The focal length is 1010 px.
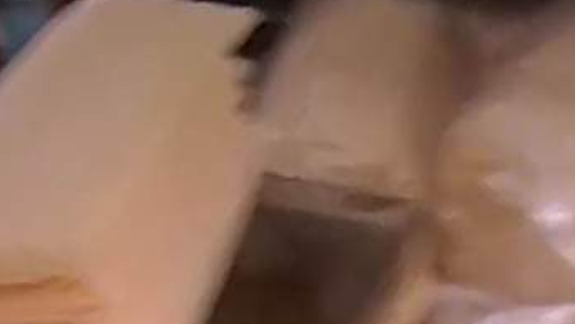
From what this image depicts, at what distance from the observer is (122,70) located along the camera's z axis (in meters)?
0.490

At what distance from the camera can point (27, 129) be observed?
47.6 cm

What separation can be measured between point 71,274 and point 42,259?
1.3cm

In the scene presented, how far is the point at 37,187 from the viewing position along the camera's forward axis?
43.0 cm

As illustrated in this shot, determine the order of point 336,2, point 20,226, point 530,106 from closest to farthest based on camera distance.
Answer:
point 20,226 < point 530,106 < point 336,2

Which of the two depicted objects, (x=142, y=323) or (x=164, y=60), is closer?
(x=142, y=323)

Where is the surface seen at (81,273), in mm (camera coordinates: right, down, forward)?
(-86, 47, 426)

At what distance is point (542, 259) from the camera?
2.196ft

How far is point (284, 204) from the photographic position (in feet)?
2.104

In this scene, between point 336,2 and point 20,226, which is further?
point 336,2

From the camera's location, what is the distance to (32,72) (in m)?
0.539

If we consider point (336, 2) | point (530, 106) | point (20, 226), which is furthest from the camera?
point (336, 2)

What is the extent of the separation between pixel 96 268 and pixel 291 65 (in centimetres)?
36.3

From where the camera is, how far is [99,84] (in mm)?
493

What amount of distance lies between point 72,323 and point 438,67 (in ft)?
1.702

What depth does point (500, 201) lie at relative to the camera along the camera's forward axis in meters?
0.652

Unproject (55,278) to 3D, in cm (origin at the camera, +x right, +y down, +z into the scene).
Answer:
(-9.5, 4.8, 42.1)

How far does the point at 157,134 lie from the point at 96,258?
0.071 metres

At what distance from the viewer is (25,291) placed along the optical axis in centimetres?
42.3

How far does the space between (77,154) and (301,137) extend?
0.233m

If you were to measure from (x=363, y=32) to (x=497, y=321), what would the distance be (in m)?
0.314

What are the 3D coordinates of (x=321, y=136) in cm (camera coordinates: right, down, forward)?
(2.3, -1.7, 67.4)

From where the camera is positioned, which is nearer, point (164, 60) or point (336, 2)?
point (164, 60)
